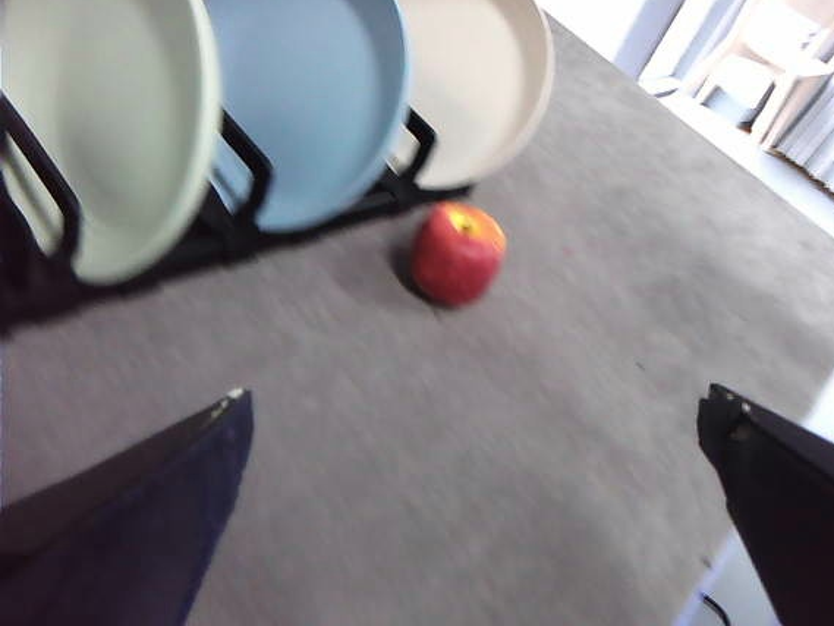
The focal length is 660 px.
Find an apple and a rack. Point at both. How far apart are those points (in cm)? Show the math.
Apple: at (458, 254), depth ~ 47.6 cm
Rack: at (222, 236), depth ~ 45.1 cm
Gap in the image plane ~ 15.9 cm
Depth gap = 47.6 - 45.1 = 2.5 cm
Distance = sqrt(gap in the image plane**2 + depth gap**2) = sqrt(15.9**2 + 2.5**2) = 16.1 cm
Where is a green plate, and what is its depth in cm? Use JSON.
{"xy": [103, 90], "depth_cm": 40.4}
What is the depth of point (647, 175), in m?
0.813
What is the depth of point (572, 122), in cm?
83.5
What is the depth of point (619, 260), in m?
0.660
